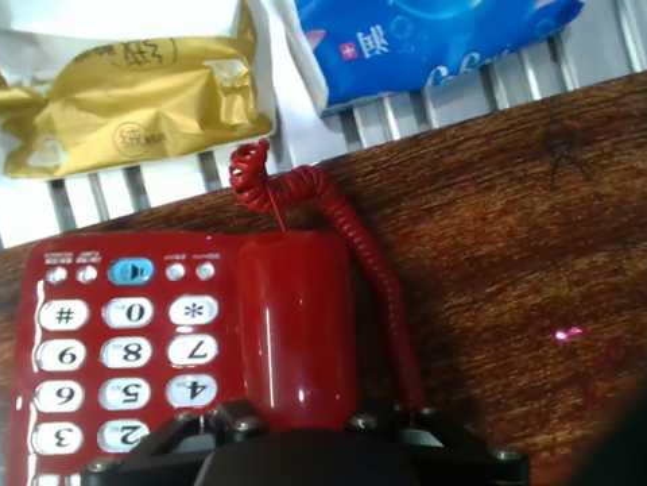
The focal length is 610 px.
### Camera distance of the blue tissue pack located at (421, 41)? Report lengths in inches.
roughly 11.6 in

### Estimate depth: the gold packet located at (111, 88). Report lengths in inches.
roughly 11.5 in

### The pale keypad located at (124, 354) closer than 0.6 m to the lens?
yes

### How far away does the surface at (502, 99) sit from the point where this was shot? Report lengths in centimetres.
roughly 33.4 cm

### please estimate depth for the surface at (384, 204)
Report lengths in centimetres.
roughly 32.9 cm

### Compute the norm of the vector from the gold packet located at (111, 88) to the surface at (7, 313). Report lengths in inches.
roughly 5.3 in

